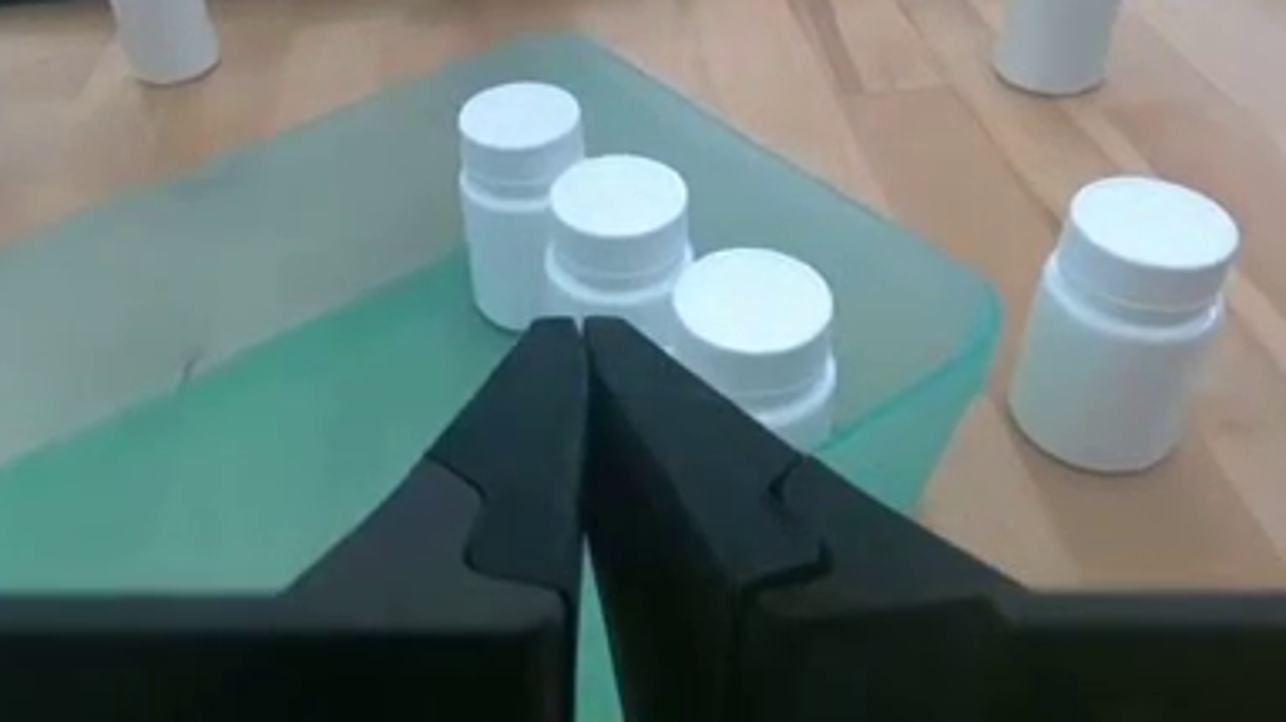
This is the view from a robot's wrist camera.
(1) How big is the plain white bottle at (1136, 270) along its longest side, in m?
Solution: The actual length of the plain white bottle at (1136, 270) is close to 0.077 meters.
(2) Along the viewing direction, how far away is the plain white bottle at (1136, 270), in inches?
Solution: The distance between the lens and the plain white bottle at (1136, 270) is 9.9 inches.
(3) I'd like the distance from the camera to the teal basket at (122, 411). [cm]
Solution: The distance between the lens and the teal basket at (122, 411) is 33.8 centimeters.
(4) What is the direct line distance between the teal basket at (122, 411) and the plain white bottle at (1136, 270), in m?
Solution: The distance from the teal basket at (122, 411) to the plain white bottle at (1136, 270) is 0.281 meters.
